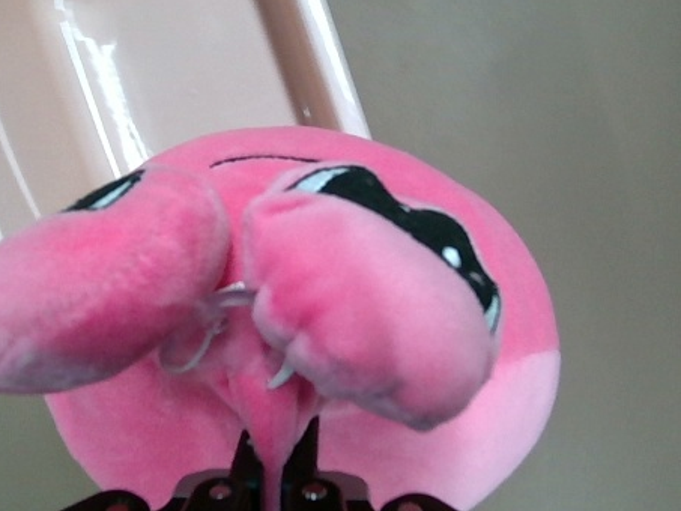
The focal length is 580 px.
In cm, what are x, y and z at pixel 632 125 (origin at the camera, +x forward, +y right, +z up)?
(45.4, 22.7, 10.1)

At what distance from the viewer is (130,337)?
0.125 metres

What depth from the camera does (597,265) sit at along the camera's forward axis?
466 millimetres

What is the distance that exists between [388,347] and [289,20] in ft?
1.254

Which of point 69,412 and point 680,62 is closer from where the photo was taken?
point 69,412

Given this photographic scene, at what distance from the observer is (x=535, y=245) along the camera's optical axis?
1.532 ft

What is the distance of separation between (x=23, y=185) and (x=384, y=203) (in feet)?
1.052

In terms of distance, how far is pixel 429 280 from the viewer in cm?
13.1

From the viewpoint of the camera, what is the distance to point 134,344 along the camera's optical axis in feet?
0.415

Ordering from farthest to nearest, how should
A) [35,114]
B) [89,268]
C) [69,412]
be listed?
[35,114], [69,412], [89,268]

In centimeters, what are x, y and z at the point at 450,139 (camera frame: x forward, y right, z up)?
(46.0, 8.6, 9.2)

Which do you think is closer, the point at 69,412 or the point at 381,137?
the point at 69,412

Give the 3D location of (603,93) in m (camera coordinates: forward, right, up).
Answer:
(0.452, 0.204, 0.126)

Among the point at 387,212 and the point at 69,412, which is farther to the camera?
the point at 69,412

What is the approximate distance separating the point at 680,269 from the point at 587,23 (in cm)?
20.7

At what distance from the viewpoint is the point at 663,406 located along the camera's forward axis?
0.476 meters

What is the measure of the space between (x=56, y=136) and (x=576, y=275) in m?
0.418

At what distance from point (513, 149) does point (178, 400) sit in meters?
0.370

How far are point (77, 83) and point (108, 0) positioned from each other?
0.071m

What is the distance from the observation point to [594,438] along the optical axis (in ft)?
1.578

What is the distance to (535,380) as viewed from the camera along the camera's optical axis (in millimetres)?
193

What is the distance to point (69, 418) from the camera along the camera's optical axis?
175mm

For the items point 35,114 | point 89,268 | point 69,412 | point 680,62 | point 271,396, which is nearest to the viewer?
point 89,268
